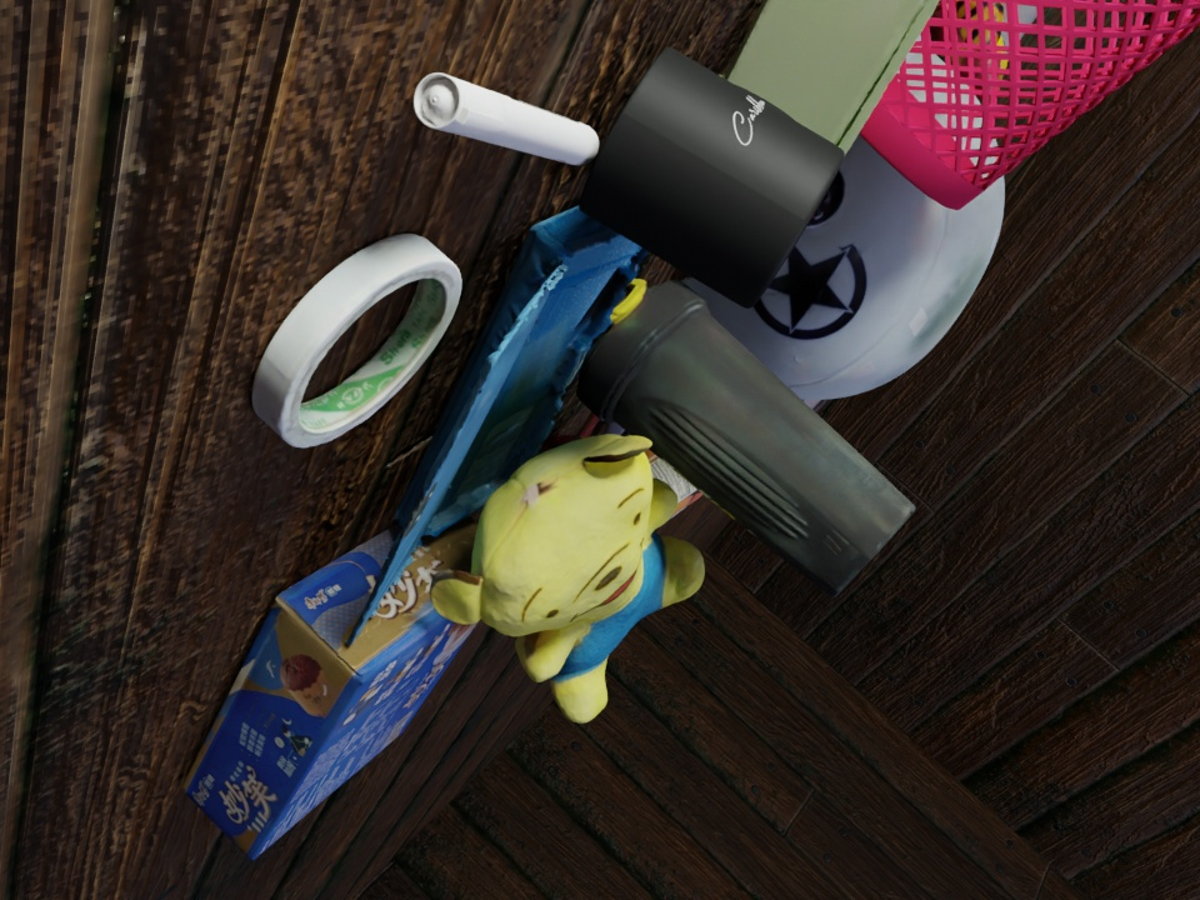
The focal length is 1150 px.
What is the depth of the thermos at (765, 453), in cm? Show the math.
Opposite edges: (614, 326), (865, 566)
Real size across the line of sight ≈ 20.4 cm
Size in the image = √((865 - 614)² + (566 - 326)²) = 347 px
Distance from the camera = focal length × real size / size in the image = 1150 × 20.4 / 347 = 67.6 cm
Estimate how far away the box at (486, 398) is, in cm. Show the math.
Opposite edges: (585, 212), (353, 633)
Real size across the line of sight ≈ 24.6 cm
Size in the image = √((585 - 353)² + (633 - 212)²) = 481 px
Distance from the camera = focal length × real size / size in the image = 1150 × 24.6 / 481 = 58.8 cm
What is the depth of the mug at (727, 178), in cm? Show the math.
Opposite edges: (615, 119), (803, 231)
Real size across the line of sight ≈ 9.7 cm
Size in the image = √((803 - 615)² + (231 - 119)²) = 219 px
Distance from the camera = focal length × real size / size in the image = 1150 × 9.7 / 219 = 50.9 cm
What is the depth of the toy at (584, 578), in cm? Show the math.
Opposite edges: (650, 440), (497, 631)
Real size across the line of sight ≈ 14.5 cm
Size in the image = √((650 - 497)² + (631 - 440)²) = 245 px
Distance from the camera = focal length × real size / size in the image = 1150 × 14.5 / 245 = 68.1 cm
